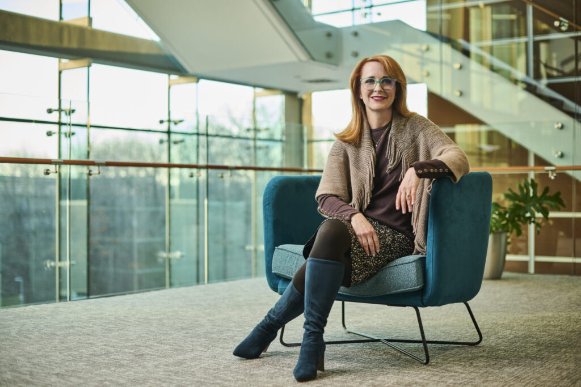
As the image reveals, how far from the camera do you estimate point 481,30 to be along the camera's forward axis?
6.57m

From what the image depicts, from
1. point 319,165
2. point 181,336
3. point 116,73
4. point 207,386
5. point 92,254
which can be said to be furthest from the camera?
point 116,73

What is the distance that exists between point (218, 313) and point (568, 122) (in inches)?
143

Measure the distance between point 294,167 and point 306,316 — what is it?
3.74 metres

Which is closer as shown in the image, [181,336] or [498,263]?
[181,336]

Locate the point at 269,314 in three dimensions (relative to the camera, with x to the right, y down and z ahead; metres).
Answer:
(-0.08, 0.43, 2.23)

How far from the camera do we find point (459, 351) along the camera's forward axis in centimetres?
243

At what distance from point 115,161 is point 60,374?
7.59ft

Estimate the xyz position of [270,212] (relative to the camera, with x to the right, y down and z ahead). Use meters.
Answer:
(-0.08, 0.08, 2.55)

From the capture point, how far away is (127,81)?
8.04m

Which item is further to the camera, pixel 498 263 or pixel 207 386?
pixel 498 263

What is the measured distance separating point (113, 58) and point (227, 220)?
10.8ft

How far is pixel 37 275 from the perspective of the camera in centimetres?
421

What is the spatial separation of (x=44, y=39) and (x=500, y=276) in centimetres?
555

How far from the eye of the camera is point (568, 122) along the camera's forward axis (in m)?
5.38

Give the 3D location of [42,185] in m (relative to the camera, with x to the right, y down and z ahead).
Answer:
(-1.62, -0.06, 4.07)

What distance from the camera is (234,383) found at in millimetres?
1973

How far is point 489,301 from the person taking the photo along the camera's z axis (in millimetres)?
3746

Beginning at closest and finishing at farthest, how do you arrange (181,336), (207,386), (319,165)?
1. (207,386)
2. (181,336)
3. (319,165)

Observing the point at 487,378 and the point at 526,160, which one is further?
the point at 526,160

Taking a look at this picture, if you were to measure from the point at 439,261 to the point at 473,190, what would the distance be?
12.9 inches

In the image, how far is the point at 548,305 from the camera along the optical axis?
3623mm

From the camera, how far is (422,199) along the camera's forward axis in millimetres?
2254
